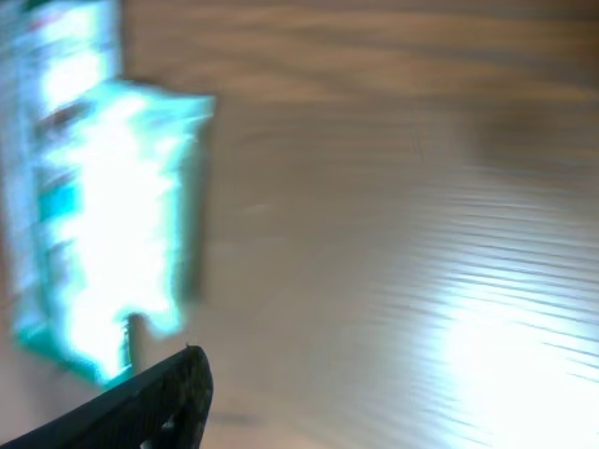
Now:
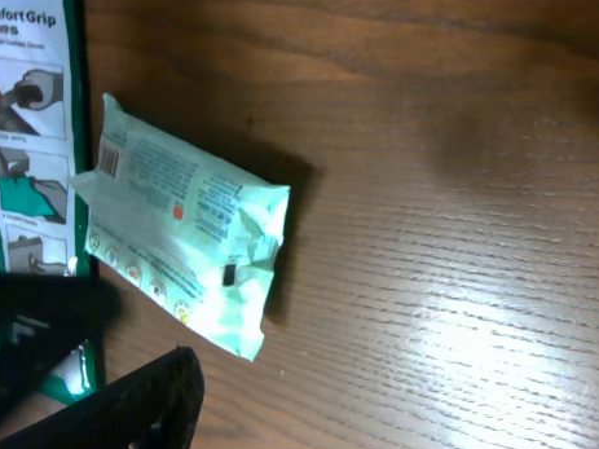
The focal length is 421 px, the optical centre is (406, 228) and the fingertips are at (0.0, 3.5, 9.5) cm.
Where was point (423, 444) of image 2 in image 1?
[417, 442]
